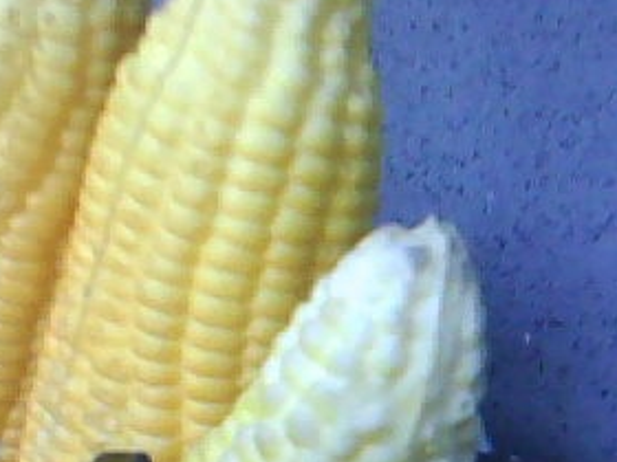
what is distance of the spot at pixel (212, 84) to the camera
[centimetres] ~13.9 centimetres
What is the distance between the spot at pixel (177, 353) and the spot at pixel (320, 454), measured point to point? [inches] ~2.1 inches
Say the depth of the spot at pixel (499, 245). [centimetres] ~33.2 centimetres
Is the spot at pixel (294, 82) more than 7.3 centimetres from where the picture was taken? yes
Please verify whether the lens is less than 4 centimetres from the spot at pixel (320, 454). no
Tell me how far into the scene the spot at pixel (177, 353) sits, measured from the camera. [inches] ~5.8 inches
